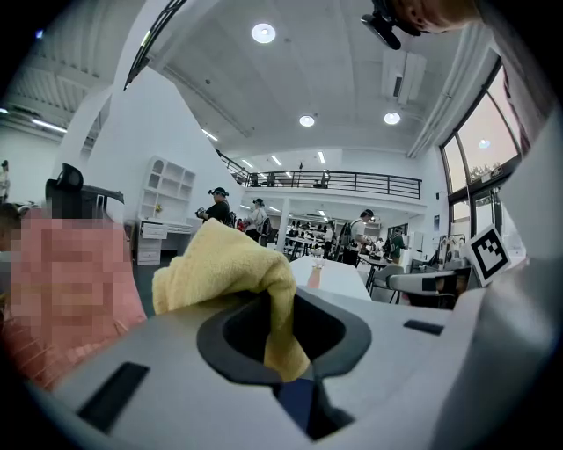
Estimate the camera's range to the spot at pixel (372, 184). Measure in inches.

About 181.3 in.

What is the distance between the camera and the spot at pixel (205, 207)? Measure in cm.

Roughly 302.2 cm.

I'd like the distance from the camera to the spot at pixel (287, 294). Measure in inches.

That's 3.4 in.

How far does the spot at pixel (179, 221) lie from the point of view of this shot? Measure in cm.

I'd say 236.9 cm.

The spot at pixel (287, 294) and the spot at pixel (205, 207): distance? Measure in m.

roughly 3.493 m

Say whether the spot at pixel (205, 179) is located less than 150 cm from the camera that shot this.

no

